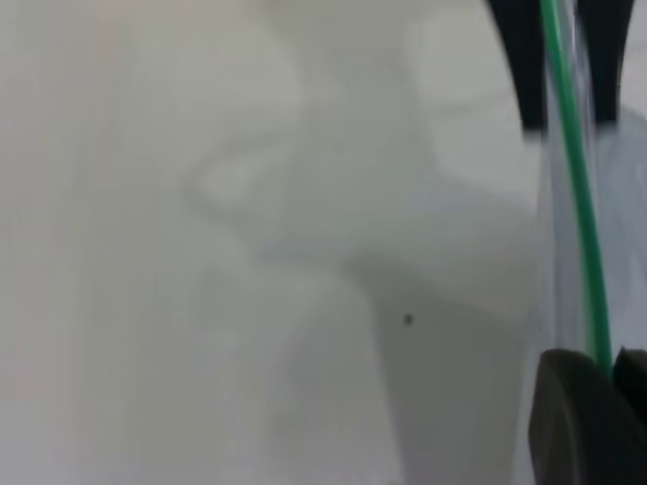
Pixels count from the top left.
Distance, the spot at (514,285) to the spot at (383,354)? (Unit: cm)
7.0 centimetres.
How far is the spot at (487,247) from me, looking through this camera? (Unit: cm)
31.7 centimetres.
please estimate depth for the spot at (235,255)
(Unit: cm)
31.6 centimetres.
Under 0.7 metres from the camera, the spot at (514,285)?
Yes.
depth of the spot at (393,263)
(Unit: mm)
314 millimetres.
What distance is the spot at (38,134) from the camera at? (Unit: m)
0.344 metres.
